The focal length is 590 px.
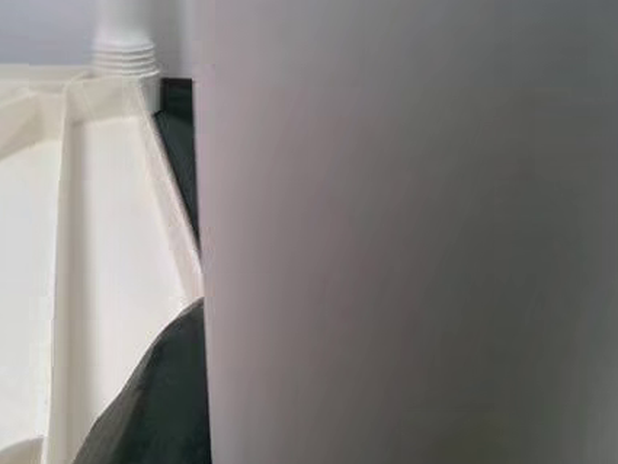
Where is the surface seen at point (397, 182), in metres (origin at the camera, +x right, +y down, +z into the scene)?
(0.007, -0.004, 0.047)

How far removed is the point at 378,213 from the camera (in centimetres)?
4.8

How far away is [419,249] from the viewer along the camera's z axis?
49mm

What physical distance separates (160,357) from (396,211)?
0.119ft

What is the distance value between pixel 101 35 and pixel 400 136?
20.10 inches

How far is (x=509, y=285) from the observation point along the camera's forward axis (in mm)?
50

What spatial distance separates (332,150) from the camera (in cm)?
4.8

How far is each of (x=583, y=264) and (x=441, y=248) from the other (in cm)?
1.2

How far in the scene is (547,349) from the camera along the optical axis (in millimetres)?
52

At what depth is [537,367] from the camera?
0.053 meters

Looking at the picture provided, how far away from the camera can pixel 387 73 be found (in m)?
0.045

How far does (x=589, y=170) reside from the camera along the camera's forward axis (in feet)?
0.151

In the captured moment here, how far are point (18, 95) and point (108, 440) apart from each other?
39.2 centimetres

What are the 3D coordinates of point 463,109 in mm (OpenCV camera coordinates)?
(12, -9, 45)

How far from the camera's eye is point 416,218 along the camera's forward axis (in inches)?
1.90

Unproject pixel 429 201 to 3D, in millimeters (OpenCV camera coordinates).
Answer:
(10, -2, 48)
